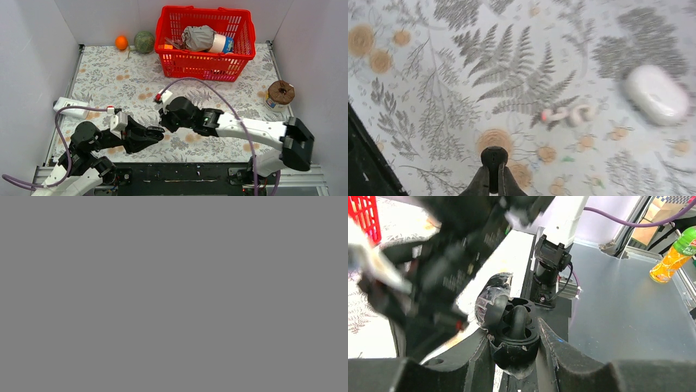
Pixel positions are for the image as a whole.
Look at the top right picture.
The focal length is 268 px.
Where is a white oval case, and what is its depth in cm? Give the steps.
Pixel: (655, 94)
Endpoints: (632, 71), (682, 119)
Size in pixels = √((682 - 632)² + (119 - 71)²) = 69 px
Physical size ≈ 6.6 cm
Depth = focal length × physical size / size in pixels = 268 × 6.6 / 69 = 25.6 cm
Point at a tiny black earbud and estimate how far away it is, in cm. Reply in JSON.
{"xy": [494, 156], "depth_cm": 15.1}
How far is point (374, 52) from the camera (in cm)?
32.6
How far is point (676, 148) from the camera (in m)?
0.270
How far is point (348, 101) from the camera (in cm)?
32.7
